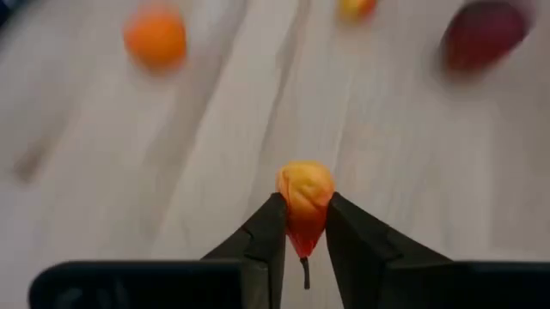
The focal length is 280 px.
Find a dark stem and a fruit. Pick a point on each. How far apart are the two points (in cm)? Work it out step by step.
Dark stem: at (306, 284), depth: about 15.0 cm
Fruit: at (155, 42), depth: about 18.9 cm
Gap across the image: about 17.8 cm
Depth gap = 18.9 - 15.0 = 3.9 cm
Straight-line distance = sqrt(gap across the image^2 + depth gap^2) = sqrt(17.8^2 + 3.9^2) = 18.2 cm
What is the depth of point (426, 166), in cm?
17.5
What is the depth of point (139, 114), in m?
0.20
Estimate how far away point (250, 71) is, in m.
0.21
